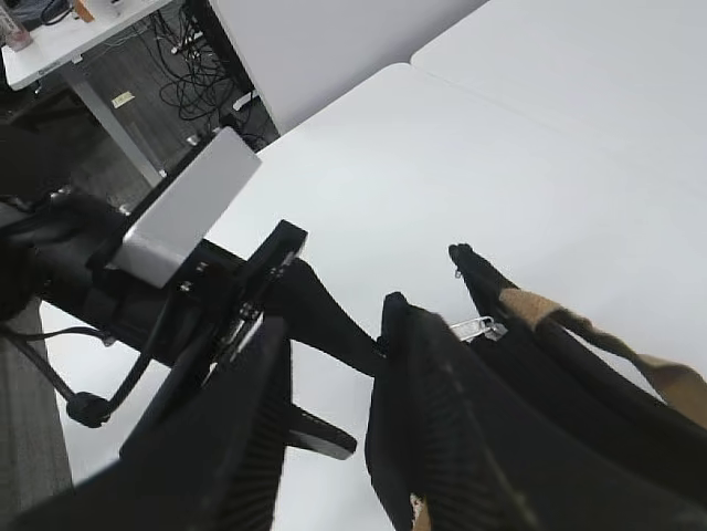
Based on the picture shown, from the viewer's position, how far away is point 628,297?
401mm

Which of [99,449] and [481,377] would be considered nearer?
[481,377]

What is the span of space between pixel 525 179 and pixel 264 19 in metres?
0.373

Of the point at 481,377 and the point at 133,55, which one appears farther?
the point at 133,55

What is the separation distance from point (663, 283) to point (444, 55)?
0.410 meters

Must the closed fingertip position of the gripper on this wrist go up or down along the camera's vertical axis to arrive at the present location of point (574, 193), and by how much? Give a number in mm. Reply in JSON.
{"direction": "up", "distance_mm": 71}

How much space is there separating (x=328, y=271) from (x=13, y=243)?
32.5 cm

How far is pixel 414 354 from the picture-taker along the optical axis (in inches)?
4.31

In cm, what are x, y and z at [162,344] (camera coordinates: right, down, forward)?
(-8.4, 4.3, 23.6)

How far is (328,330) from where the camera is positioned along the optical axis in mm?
263

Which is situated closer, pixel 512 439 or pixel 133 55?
pixel 512 439

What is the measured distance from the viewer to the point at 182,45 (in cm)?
263.9

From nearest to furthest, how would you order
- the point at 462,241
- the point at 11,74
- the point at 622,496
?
the point at 622,496 → the point at 462,241 → the point at 11,74

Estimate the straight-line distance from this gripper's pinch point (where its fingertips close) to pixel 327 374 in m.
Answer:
0.346

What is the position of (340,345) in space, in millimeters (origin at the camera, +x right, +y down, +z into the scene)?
(-7, 49, 264)

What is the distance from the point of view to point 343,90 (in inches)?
30.24

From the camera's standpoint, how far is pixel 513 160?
0.529 metres

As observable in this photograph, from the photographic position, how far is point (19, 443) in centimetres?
142.9

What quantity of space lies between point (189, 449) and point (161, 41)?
3.234 meters

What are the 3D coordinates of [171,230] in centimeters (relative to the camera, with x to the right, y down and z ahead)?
(-7.5, -0.6, 22.2)

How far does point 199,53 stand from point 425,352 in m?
2.779

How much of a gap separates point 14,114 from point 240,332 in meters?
2.717

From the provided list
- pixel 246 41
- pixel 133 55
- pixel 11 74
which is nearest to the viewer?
pixel 246 41

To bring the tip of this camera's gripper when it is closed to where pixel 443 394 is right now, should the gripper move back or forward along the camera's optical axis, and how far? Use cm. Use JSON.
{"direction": "back", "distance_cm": 3.1}

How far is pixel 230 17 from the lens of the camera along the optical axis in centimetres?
63.9

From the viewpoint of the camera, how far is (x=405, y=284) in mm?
486

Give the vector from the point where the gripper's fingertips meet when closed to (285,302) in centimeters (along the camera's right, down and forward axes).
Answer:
(-3.2, 0.2, 13.7)
